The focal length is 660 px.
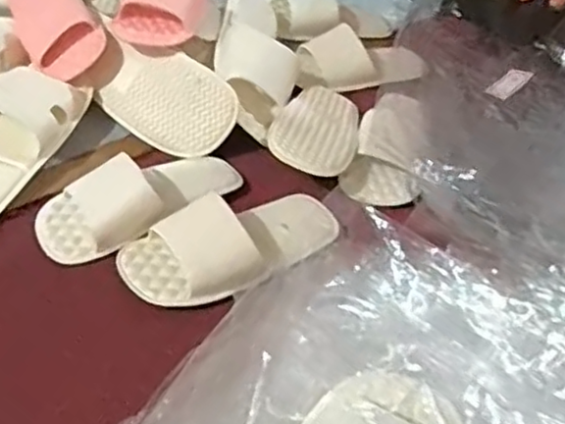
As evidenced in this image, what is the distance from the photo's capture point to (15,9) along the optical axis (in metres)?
0.880

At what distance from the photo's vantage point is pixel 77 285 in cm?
64.1

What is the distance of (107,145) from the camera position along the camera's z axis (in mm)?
809

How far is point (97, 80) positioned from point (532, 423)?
595 mm

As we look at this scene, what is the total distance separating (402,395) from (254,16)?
0.590 metres

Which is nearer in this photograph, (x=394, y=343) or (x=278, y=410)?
(x=278, y=410)

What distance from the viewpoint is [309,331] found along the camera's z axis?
599 millimetres

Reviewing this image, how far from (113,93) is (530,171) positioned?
0.545m

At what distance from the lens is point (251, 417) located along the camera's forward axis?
535mm

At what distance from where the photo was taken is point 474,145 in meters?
0.931

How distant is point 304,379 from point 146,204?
0.785 feet

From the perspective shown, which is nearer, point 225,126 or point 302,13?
point 225,126

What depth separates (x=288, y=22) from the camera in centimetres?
103.0

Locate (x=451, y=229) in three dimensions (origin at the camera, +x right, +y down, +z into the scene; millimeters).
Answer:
(183, 17, 752)

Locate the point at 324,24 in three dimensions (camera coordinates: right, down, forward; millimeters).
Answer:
(66, -302, 1049)

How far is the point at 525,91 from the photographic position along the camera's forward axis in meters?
0.915

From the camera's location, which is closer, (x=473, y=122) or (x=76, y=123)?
(x=76, y=123)

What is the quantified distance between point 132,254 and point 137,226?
30 millimetres

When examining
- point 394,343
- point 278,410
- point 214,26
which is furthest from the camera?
point 214,26

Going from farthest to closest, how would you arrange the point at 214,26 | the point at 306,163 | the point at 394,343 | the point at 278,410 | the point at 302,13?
the point at 302,13 → the point at 214,26 → the point at 306,163 → the point at 394,343 → the point at 278,410

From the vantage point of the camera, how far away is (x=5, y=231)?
0.673 metres

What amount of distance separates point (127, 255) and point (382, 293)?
0.255 metres

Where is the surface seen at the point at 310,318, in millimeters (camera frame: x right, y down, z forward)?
(24, 95, 606)
